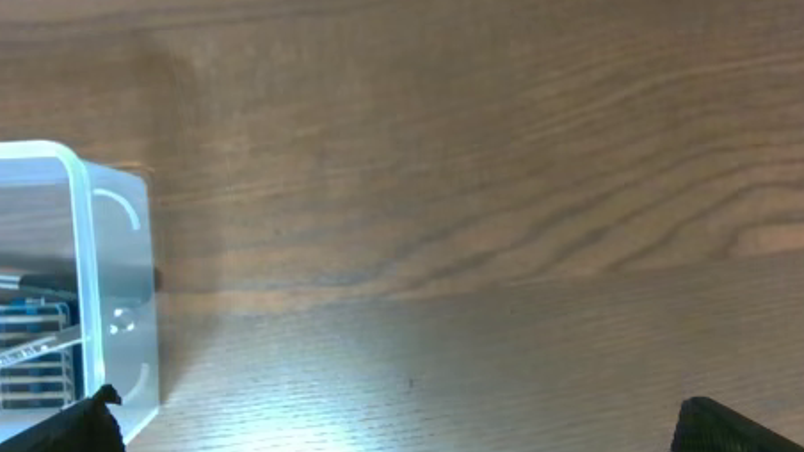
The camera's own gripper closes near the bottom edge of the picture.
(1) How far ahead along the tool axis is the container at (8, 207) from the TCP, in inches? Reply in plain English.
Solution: To be level with the container at (8, 207), the gripper must still advance 11.4 in.
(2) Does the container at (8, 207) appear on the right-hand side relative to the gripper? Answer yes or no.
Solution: no
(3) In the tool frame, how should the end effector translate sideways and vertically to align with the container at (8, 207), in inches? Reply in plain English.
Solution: To center the container at (8, 207) on the tool axis, the gripper moves 10.4 in left and 2.9 in down.
